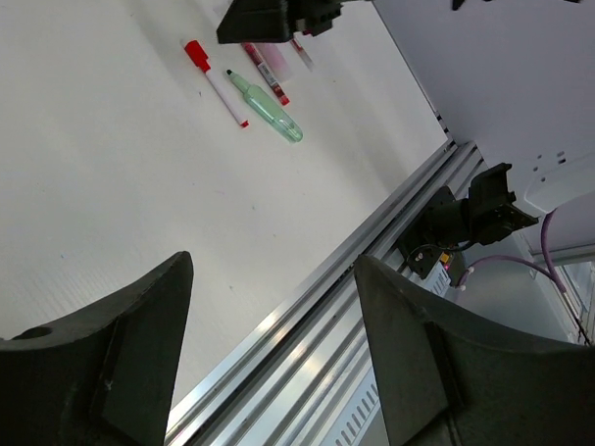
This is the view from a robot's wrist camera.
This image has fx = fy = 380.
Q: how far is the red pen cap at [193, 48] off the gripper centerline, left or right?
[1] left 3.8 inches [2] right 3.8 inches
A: 1
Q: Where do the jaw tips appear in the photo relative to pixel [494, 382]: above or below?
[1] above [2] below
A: 1
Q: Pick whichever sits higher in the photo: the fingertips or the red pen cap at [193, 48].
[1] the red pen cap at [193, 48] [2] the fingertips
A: 1
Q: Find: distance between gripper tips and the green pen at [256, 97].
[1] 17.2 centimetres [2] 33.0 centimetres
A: 2
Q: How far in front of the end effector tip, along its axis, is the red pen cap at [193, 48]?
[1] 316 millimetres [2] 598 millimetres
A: 1
